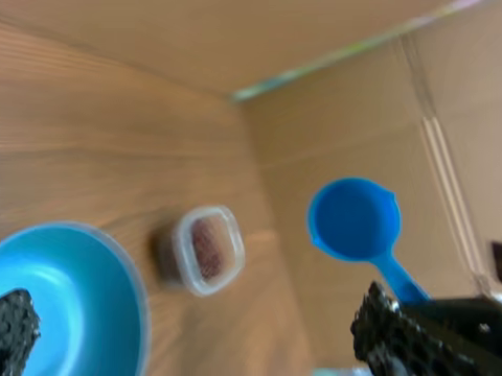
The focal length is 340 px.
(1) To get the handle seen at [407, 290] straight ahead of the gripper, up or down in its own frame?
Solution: Down
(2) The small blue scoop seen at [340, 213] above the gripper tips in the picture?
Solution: Yes
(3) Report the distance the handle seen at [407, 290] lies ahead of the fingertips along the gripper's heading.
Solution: Approximately 7.4 inches
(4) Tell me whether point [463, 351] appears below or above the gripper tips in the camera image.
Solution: Below
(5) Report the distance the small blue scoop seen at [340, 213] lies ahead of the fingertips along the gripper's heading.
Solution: Approximately 9.6 inches
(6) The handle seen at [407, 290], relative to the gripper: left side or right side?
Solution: Right
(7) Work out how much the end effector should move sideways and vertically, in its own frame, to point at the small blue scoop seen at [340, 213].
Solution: Right: 5.8 inches, down: 4.4 inches
